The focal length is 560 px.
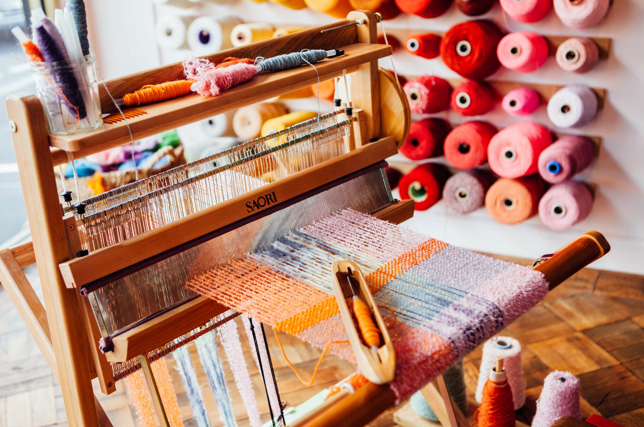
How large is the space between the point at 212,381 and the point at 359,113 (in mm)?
800

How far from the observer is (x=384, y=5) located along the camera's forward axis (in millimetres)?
2633

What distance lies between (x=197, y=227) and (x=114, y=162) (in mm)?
1619

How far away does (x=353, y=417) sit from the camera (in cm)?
82

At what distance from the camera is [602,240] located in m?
1.21

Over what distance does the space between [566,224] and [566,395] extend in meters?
1.07

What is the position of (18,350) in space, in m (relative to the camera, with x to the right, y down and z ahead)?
(-1.33, 0.60, 2.45)

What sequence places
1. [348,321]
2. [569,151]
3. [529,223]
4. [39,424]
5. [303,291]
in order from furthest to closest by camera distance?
1. [529,223]
2. [569,151]
3. [39,424]
4. [303,291]
5. [348,321]

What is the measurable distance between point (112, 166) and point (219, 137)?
26.6 inches

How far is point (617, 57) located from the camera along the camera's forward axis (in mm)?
2385

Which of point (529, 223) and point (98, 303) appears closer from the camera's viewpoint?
point (98, 303)

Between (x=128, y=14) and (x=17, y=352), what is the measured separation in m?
2.00

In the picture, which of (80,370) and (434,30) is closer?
(80,370)

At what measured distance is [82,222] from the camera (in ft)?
3.41

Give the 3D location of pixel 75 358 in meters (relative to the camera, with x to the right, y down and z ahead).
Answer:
(-0.46, 0.27, 1.05)

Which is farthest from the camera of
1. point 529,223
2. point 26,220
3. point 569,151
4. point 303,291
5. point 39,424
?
point 26,220

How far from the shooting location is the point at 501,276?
43.1 inches

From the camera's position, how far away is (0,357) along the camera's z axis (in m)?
2.42

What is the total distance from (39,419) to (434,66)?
2275mm

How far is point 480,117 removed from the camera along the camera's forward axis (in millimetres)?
2742

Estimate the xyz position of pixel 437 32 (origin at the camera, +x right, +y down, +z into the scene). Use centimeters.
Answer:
(55, -87, 268)

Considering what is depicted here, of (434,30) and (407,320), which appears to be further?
(434,30)

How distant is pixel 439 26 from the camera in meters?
2.67
